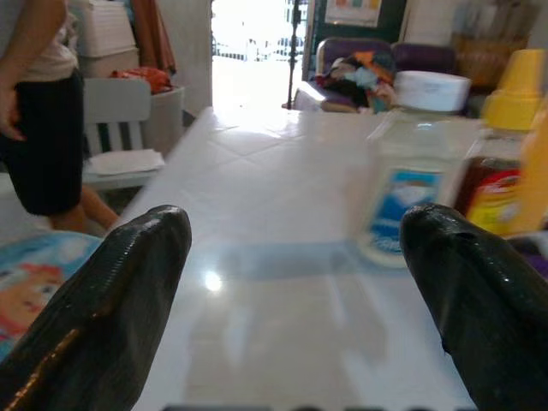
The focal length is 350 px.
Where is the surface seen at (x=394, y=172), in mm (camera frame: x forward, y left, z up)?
(226, -78, 20)

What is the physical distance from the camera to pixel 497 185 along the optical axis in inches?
9.30

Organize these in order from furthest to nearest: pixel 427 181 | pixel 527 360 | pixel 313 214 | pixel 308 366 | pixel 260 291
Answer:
pixel 313 214 > pixel 260 291 > pixel 427 181 > pixel 308 366 > pixel 527 360

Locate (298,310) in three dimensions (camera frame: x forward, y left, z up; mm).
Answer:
(243, -15, -76)

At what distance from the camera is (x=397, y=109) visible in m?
0.214

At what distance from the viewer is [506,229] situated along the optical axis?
0.249m

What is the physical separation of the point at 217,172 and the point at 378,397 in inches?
12.95

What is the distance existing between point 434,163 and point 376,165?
0.037 meters

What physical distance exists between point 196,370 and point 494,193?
22.8 cm

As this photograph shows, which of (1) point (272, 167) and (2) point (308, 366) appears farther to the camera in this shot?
(1) point (272, 167)

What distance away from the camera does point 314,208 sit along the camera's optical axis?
376mm

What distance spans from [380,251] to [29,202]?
106.3cm

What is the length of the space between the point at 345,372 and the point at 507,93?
20.5 cm

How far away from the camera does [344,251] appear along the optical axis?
0.303 metres

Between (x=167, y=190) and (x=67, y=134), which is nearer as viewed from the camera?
(x=167, y=190)

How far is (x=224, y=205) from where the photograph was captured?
14.77 inches

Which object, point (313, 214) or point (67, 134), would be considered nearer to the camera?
point (313, 214)

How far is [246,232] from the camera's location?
1.076ft

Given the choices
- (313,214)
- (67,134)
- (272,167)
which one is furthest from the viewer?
(67,134)

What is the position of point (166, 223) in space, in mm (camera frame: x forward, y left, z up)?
(86, 28, -5)

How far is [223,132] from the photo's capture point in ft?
1.974

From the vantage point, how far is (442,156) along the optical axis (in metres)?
0.221

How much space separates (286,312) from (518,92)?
0.692ft
